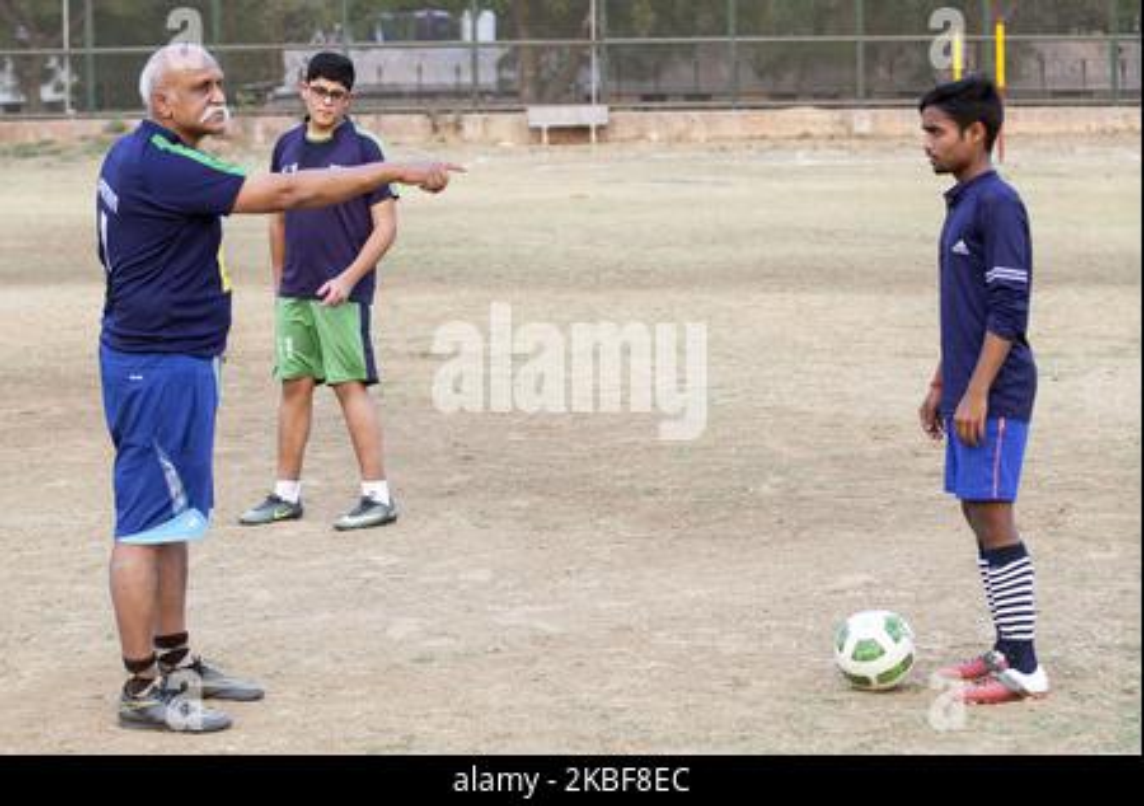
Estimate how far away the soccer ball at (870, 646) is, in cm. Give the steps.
Edge pixels: (834, 650), (916, 650)
Actual size ≈ 24.8 cm
Size in pixels = 916 - 834 = 82 px
Focal length ≈ 3620 px
Depth = focal length × actual size / size in pixels = 3620 × 24.8 / 82 = 1094.8 cm
